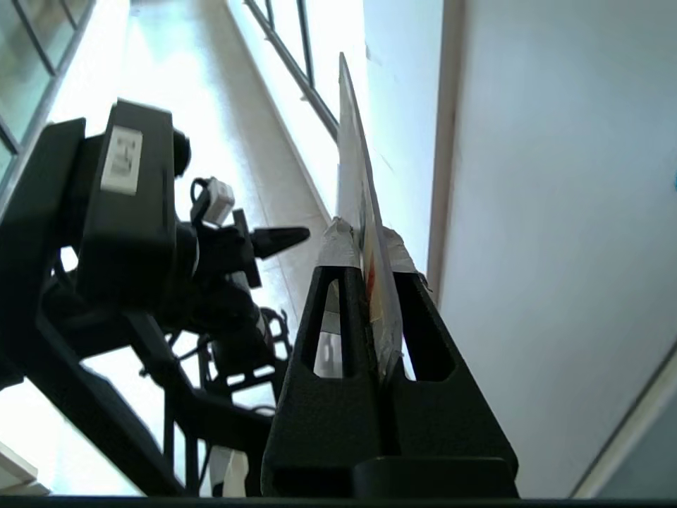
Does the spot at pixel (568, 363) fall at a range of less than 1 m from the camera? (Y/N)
Y

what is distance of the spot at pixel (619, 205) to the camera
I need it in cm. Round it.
52 cm

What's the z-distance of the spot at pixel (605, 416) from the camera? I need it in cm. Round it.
63 cm

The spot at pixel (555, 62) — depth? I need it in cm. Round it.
55 cm

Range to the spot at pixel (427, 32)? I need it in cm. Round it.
78 cm

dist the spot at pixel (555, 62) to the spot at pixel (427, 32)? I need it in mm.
290 mm

